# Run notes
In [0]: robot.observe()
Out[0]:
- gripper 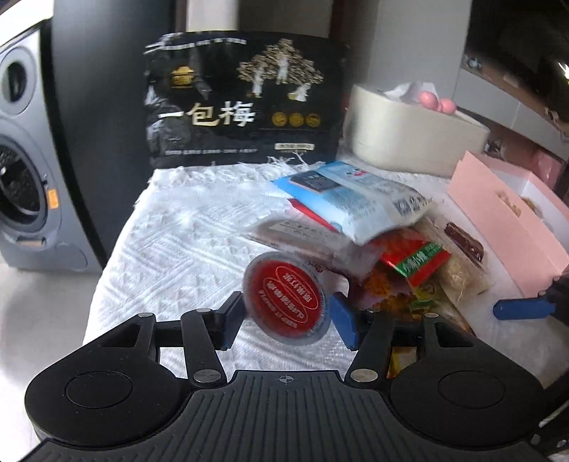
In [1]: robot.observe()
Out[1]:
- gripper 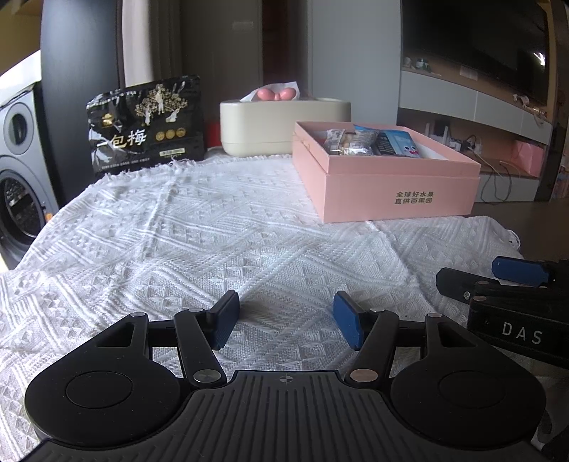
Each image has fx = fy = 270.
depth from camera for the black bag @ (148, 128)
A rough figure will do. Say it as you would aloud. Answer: Four hundred two millimetres
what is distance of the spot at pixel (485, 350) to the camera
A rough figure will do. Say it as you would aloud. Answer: Sixty millimetres
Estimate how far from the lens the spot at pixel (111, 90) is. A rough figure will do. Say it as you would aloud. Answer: Five hundred forty-two millimetres
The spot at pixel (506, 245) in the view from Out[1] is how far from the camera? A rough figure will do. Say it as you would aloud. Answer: Two hundred four millimetres
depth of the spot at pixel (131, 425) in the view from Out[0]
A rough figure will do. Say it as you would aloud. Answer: Thirty-nine millimetres
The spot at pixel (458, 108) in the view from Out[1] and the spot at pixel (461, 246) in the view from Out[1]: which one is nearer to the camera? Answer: The spot at pixel (461, 246) in the view from Out[1]
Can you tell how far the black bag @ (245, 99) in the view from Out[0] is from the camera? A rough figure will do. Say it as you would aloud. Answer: Two hundred sixty-eight millimetres
